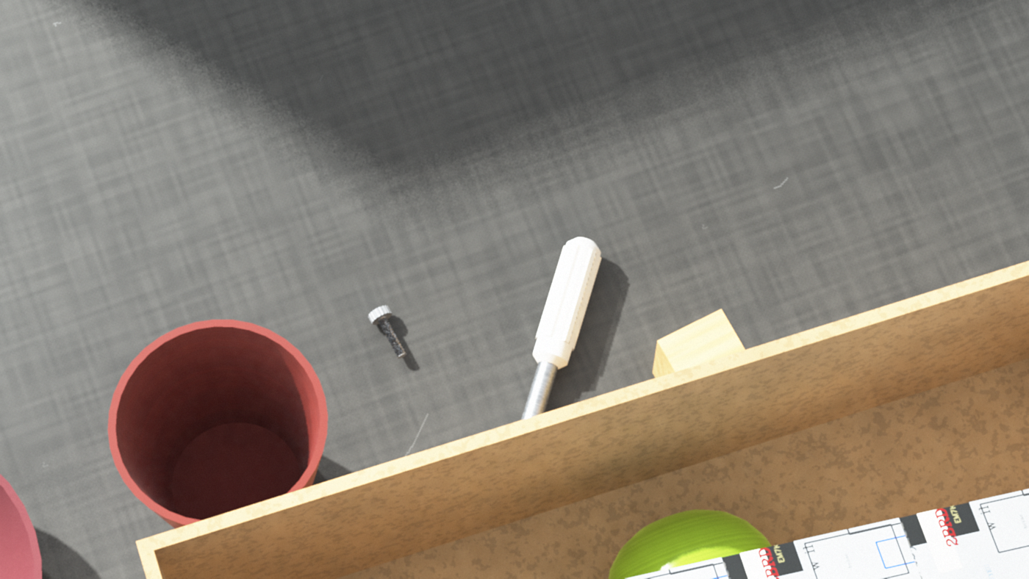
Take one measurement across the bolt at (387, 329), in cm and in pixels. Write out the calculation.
Real size ≈ 2.3 cm
Endpoints: (377, 309), (401, 357)
Apparent size = √((401 − 377)² + (357 − 309)²) = 54 px
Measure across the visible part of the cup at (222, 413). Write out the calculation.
Real size ≈ 8.5 cm
Endpoints: (110, 449), (319, 383)
Apparent size = √((319 − 110)² + (449 − 383)²) = 219 px
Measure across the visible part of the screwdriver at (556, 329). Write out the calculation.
Real size ≈ 1.7 cm
Endpoints: (539, 324), (577, 336)
Apparent size = √((577 − 539)² + (336 − 324)²) = 40 px
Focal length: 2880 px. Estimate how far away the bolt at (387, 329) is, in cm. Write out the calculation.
Distance = focal length × real size ÷ apparent size = 2880 × 2.3 ÷ 54 = 122.7 cm
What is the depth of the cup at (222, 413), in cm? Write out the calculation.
Distance = focal length × real size ÷ apparent size = 2880 × 8.5 ÷ 219 = 111.8 cm
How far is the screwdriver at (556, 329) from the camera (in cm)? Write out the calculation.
Distance = focal length × real size ÷ apparent size = 2880 × 1.7 ÷ 40 = 122.4 cm
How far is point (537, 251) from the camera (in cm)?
123.5
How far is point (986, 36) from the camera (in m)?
1.27
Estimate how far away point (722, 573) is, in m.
1.08
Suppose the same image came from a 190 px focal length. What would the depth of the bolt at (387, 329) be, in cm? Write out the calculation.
Distance = focal length × real size ÷ apparent size = 190 × 2.3 ÷ 54 = 8.1 cm
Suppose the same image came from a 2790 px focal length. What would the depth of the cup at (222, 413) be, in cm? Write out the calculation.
Distance = focal length × real size ÷ apparent size = 2790 × 8.5 ÷ 219 = 108.3 cm
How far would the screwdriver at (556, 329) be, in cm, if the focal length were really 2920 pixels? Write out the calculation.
Distance = focal length × real size ÷ apparent size = 2920 × 1.7 ÷ 40 = 124.1 cm
